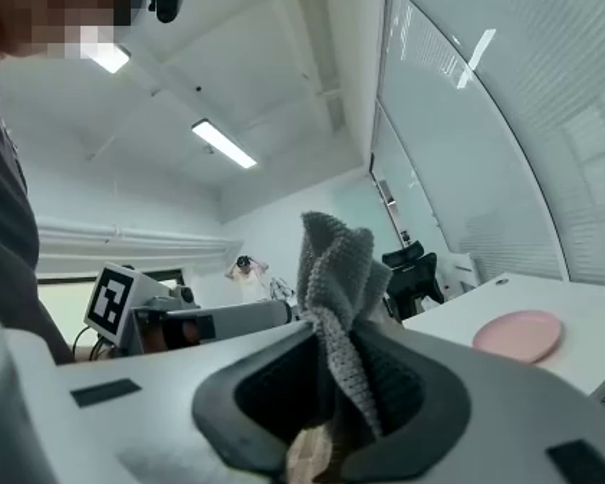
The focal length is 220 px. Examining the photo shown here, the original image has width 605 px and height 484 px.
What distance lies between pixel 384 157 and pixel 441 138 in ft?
4.569

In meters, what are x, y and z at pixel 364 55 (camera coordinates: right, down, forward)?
(0.462, -1.525, 1.336)

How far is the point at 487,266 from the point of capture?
1.003 metres

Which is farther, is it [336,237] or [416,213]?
[416,213]

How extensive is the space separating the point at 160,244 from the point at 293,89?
2540mm

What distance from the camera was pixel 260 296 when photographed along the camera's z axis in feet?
10.128

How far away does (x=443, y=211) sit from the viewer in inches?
53.34

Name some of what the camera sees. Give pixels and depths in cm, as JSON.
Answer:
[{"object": "plate", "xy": [520, 335], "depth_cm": 40.8}, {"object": "grey knitted cloth", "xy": [344, 283], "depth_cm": 10.4}]

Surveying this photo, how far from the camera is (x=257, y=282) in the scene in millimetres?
3118

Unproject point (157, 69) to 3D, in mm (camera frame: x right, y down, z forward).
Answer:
(-1398, -1481, 1463)

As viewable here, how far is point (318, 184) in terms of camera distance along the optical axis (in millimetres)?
3670

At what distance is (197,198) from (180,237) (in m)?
1.361

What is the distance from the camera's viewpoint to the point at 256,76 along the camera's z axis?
212.1 centimetres

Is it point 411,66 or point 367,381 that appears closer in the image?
point 367,381

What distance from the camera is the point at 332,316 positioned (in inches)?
3.83

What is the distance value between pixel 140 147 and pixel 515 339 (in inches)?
141.88

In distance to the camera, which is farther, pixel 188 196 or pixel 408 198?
pixel 188 196

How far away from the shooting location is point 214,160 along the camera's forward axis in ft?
10.712
